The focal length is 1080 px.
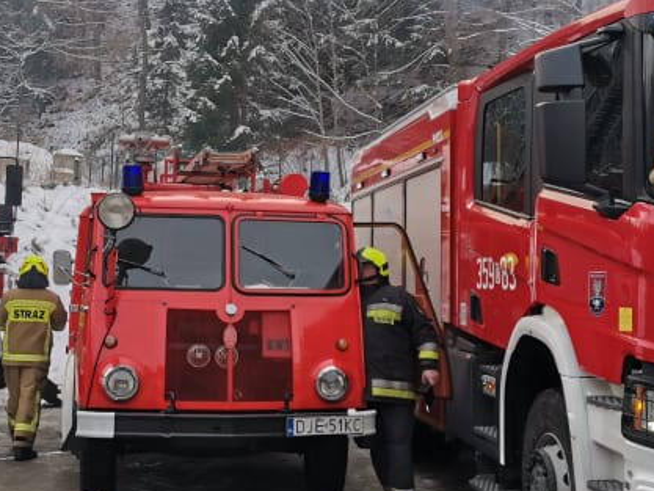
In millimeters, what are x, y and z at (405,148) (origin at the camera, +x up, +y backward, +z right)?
(850, -9388, 685)

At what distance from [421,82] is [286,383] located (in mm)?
21894

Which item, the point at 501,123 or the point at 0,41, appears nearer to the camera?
the point at 501,123

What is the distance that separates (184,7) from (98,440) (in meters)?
31.4

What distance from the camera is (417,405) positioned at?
28.6 feet

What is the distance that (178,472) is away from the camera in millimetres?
8506

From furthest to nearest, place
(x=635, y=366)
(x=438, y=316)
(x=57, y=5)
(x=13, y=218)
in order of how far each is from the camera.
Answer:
(x=57, y=5) > (x=13, y=218) > (x=438, y=316) > (x=635, y=366)

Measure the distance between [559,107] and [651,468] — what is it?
5.67ft

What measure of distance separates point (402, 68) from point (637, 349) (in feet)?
76.8

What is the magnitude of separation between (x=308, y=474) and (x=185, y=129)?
25495 mm

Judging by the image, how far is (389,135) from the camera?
33.1ft

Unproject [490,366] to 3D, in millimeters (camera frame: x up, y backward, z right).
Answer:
(-767, -6926, 1043)

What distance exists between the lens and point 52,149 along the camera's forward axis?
119ft

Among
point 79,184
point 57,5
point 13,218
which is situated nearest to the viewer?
point 13,218

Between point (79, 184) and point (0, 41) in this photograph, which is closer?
point (79, 184)

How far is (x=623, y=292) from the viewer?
4899 mm

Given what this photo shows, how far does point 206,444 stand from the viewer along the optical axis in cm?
673

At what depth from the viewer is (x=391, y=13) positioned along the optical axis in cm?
2844

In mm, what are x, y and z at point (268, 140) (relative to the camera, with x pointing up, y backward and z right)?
(3088, -31612, -1693)

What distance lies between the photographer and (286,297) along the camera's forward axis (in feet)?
23.6

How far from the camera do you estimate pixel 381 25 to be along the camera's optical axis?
28508 millimetres

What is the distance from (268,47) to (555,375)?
83.0ft

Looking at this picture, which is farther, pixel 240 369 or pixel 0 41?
pixel 0 41
